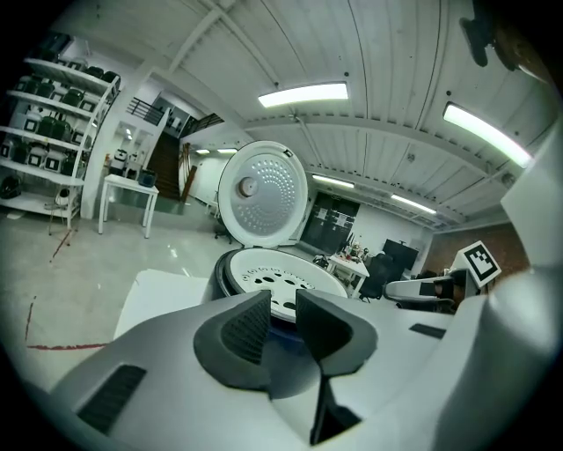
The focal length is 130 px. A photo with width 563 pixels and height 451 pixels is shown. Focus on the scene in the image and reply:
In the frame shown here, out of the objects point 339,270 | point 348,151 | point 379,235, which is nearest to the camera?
point 348,151

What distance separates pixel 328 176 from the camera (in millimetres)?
3399

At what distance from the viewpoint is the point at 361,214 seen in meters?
4.32

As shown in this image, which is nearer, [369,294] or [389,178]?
[369,294]

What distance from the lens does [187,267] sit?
1475 millimetres

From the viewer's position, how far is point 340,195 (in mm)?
4456

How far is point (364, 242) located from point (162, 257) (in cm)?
529.2

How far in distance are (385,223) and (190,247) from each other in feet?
18.16

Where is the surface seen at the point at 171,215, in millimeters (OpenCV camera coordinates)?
(-2318, -205, 2307)

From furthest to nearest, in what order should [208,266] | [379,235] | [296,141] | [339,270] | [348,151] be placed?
[379,235], [339,270], [296,141], [348,151], [208,266]

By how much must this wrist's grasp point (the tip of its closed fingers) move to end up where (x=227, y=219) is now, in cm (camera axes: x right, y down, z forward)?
(-12.1, -6.4, 14.9)

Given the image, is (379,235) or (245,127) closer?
(245,127)

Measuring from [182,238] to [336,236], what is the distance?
4450mm

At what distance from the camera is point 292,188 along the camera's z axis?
378 millimetres

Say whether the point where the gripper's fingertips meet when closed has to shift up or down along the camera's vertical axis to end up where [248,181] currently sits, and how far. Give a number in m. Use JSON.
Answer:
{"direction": "up", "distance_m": 0.147}

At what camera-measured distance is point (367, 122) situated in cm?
147.7

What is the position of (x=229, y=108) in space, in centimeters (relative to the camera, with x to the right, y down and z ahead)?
(-117.1, -254.2, 223.3)

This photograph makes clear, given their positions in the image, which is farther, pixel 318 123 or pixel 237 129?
pixel 237 129

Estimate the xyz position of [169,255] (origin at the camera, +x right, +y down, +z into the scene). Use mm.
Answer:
(-1561, 423, 1479)

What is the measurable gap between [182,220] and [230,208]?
3.07 m

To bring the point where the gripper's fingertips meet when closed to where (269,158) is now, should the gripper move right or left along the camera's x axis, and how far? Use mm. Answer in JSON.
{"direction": "left", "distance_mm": 40}

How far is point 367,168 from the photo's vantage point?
9.136ft

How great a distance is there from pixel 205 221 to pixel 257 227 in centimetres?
323.0

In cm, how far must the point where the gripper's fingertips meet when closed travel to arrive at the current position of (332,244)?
480.7

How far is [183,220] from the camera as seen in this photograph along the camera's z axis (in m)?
2.52

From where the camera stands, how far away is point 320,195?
486.5cm

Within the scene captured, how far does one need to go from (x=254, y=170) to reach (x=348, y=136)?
2.68m
